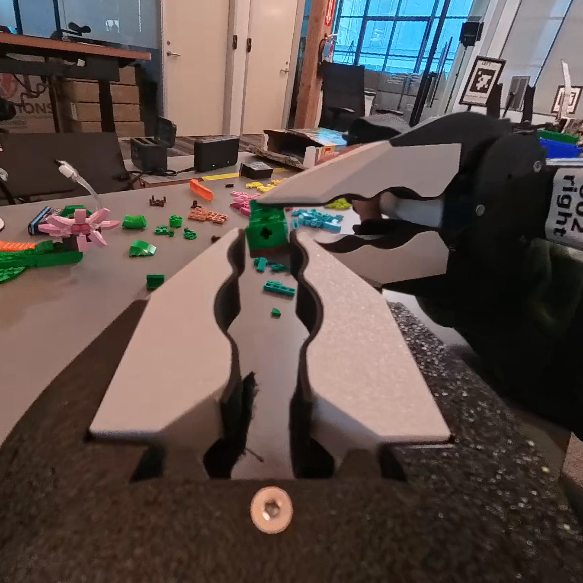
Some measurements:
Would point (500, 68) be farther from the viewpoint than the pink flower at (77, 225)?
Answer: yes
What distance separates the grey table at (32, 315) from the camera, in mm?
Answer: Looks like 262 millimeters.
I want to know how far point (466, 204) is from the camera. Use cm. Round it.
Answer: Point (466, 204) sits about 18 centimeters away.
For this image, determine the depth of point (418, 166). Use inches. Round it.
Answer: Its depth is about 6 inches.
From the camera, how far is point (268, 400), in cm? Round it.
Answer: 24 centimeters.
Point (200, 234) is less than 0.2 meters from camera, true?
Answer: no
